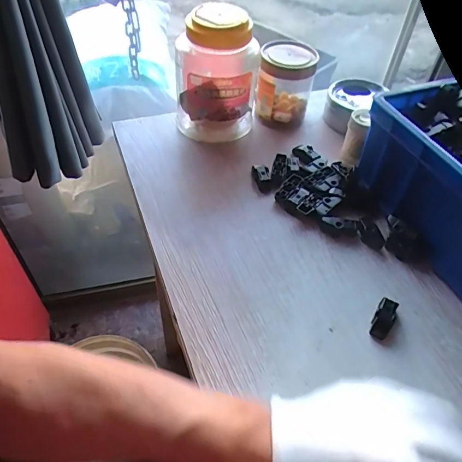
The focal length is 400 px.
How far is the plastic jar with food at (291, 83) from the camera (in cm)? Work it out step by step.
Edge pixels: (287, 40), (287, 126)
Real size ≈ 13.5 cm
Apparent size = 126 - 40 = 86 px
Distance from the camera = focal length · real size / apparent size = 400 · 13.5 / 86 = 62.8 cm
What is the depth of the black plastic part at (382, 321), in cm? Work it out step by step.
Edge pixels: (392, 300), (375, 338)
Real size ≈ 4.3 cm
Apparent size = √((392 - 375)² + (338 - 300)²) = 42 px
Distance from the camera = focal length · real size / apparent size = 400 · 4.3 / 42 = 41.0 cm
